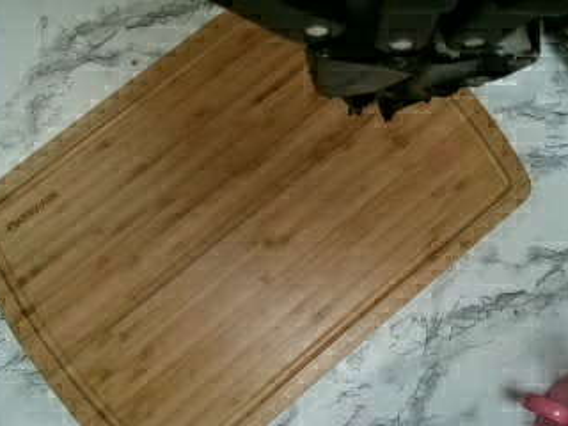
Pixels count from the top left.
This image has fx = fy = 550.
Tell me the distance from the camera to the cutting board seen at 247,231. [millimetres]
(Use "skip" if it's out of view.)
Answer: approximately 454 millimetres
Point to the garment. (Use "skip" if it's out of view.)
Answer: skip
